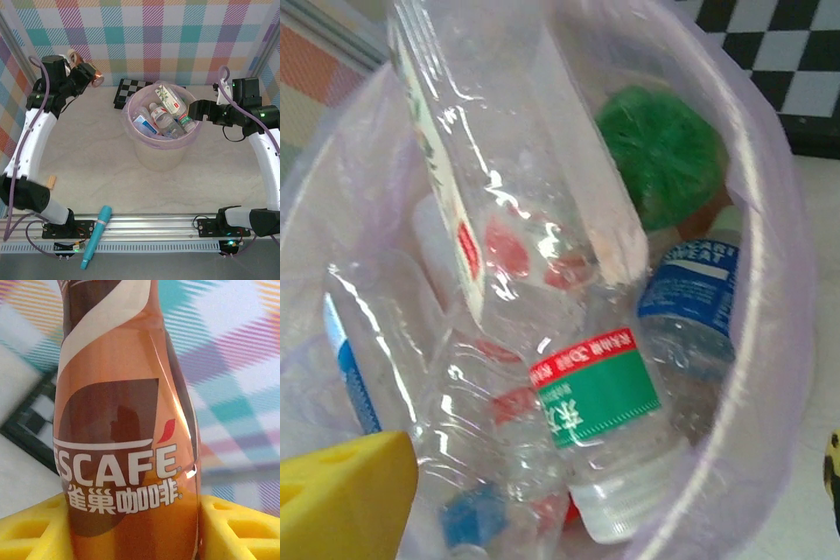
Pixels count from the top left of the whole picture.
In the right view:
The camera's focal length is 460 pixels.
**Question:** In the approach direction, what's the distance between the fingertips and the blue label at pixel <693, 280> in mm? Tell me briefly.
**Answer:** 119 mm.

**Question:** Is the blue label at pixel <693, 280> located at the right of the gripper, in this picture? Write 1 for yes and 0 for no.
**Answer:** 1

